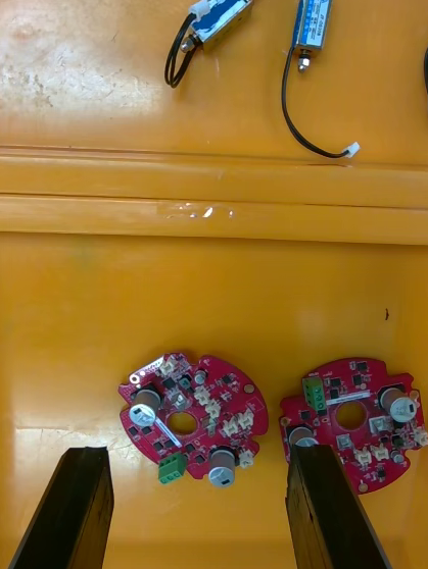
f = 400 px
Say the depth of the circuit boards near (195, 417).
=> About 25.2 centimeters
Tell me how far into the scene the surface at (424, 221) sits, measured from the camera.
=> About 17.0 centimeters
How far is the surface at (55, 36) from me, looking through this camera?
=> About 19.8 centimeters
Distance of the surface at (8, 158) from the lens?
=> About 15.3 centimeters
